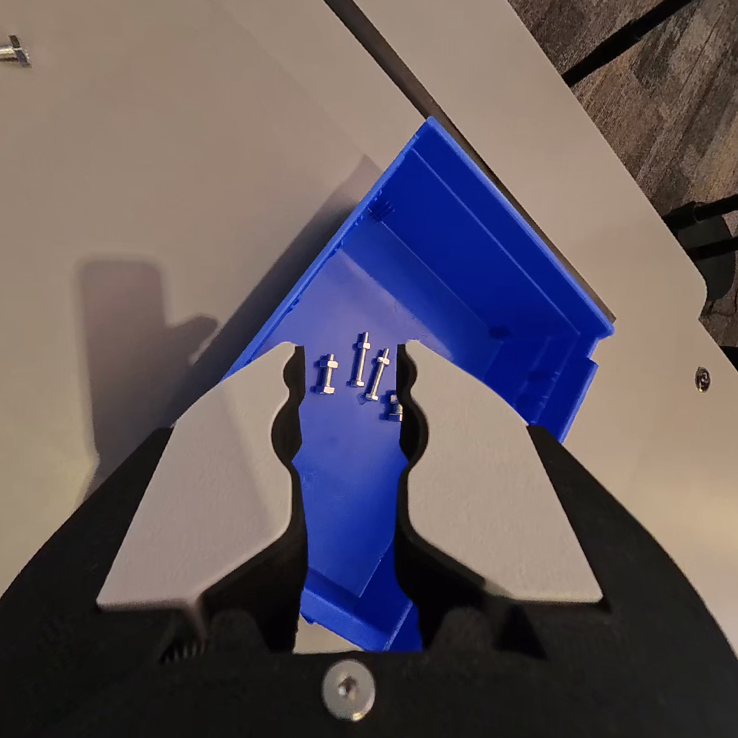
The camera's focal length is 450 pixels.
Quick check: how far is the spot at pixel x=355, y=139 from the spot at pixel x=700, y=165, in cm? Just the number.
213

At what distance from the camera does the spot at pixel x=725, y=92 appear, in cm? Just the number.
202

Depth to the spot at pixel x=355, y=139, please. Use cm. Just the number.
38

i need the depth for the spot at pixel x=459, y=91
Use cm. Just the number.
43

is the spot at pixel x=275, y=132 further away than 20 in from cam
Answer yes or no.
No

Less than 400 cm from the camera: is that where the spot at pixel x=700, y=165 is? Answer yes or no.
Yes

